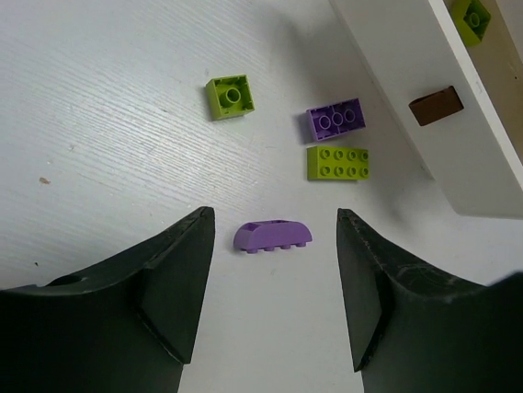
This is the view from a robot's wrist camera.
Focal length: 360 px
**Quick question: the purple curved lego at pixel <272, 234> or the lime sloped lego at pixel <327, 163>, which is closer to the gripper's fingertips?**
The purple curved lego.

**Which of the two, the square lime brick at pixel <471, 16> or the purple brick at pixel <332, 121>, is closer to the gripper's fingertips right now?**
The purple brick.

